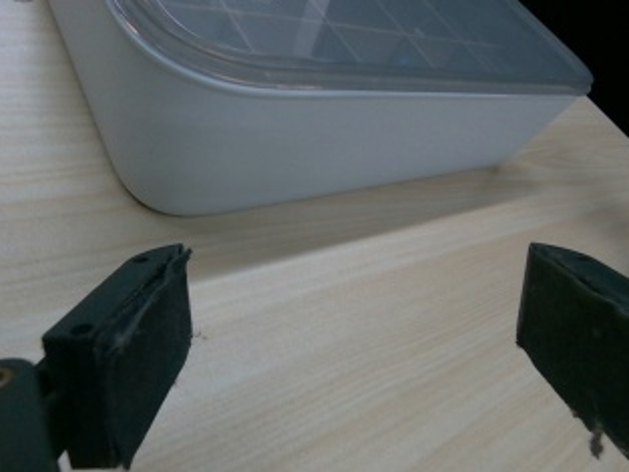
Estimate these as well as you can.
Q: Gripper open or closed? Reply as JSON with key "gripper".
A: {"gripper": "open"}
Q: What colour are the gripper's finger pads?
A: The finger pads are black.
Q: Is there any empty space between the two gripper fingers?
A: Yes, there is.
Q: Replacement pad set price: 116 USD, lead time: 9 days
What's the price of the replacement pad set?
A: 116 USD
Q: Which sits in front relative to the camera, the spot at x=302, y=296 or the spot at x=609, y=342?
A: the spot at x=609, y=342
